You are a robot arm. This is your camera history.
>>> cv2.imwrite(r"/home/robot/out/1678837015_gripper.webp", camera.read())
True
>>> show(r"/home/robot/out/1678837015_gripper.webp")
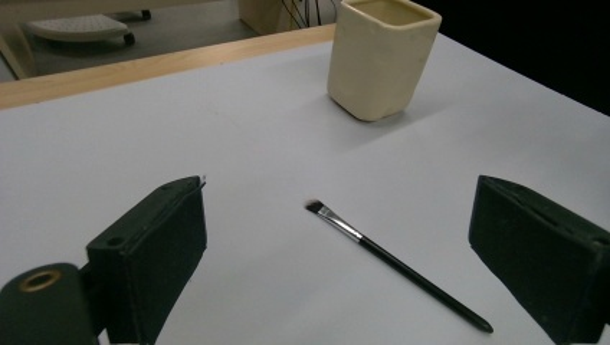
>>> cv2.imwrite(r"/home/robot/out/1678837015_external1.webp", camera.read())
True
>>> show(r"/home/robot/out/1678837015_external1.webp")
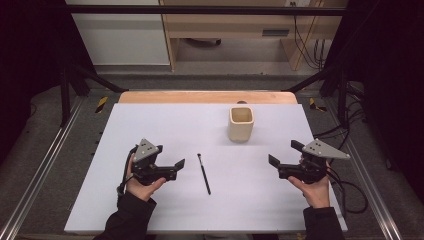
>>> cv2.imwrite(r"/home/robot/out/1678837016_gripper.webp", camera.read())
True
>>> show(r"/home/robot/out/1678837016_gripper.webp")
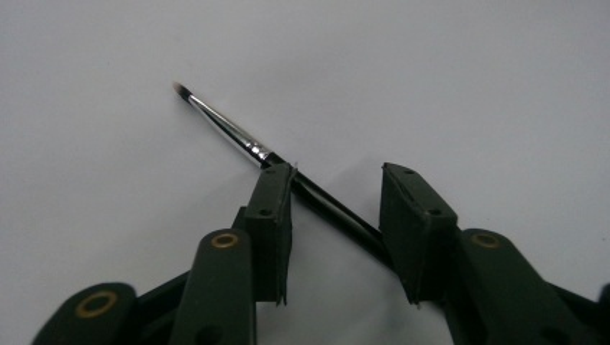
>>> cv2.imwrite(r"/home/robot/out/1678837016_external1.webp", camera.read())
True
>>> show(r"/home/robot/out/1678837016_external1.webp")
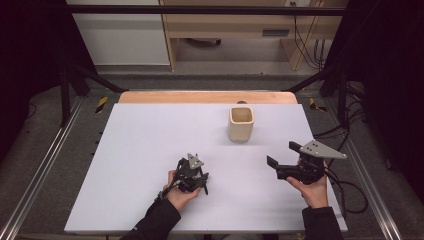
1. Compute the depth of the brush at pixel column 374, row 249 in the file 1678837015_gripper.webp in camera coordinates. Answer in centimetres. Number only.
23.3
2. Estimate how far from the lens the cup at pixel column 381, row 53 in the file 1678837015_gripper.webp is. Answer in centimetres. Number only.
28.4
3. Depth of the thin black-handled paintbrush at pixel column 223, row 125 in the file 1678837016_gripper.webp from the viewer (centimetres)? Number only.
12.5
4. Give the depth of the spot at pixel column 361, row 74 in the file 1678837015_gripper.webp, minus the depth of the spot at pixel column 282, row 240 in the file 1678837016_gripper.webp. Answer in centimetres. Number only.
23.3
